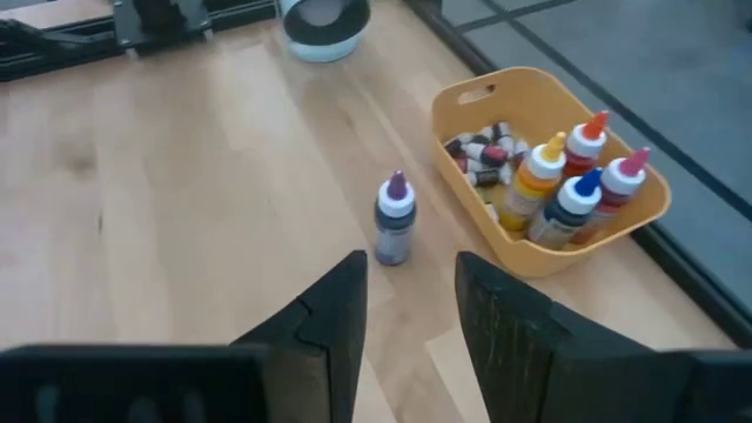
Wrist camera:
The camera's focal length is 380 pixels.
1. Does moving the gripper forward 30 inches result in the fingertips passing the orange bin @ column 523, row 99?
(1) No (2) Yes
2
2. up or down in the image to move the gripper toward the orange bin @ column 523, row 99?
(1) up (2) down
1
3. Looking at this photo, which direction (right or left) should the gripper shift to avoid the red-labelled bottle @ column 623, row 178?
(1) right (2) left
2
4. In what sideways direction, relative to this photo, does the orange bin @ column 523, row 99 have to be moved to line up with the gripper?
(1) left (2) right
1
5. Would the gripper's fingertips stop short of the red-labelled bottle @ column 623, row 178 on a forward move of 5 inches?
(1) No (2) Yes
2
